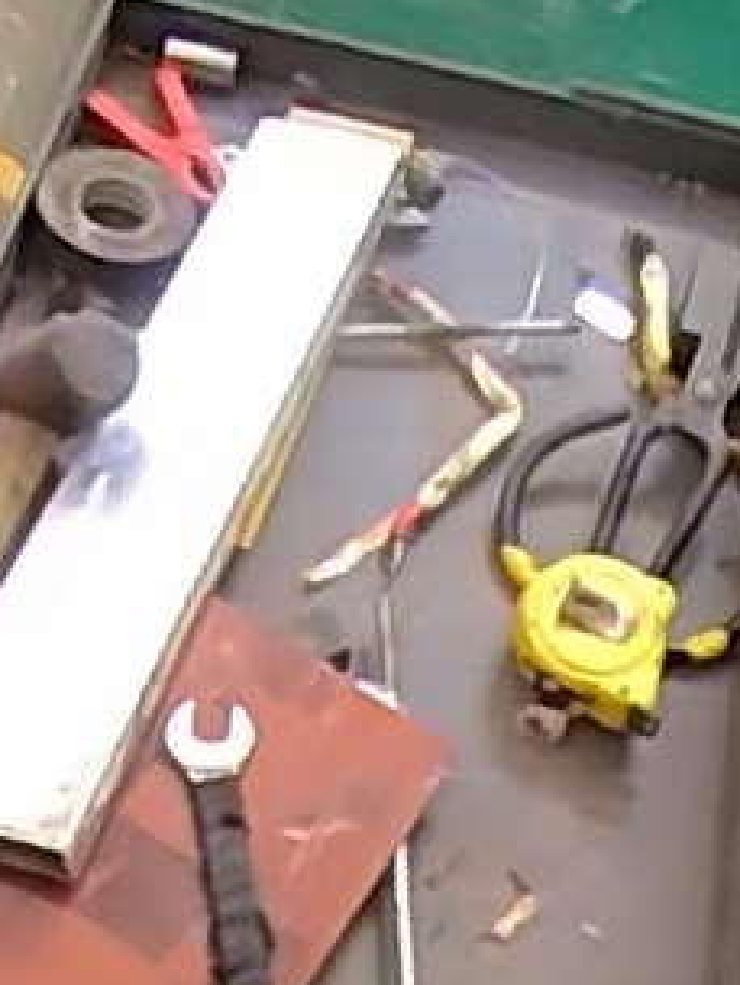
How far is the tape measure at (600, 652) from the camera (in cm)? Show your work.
Edges: (605, 554), (606, 729)
Actual size ≈ 7.8 cm
Size in pixels = √((606 - 605)² + (729 - 554)²) = 175 px
Focal length ≈ 1980 px
Depth = focal length · actual size / size in pixels = 1980 · 7.8 / 175 = 88.3 cm
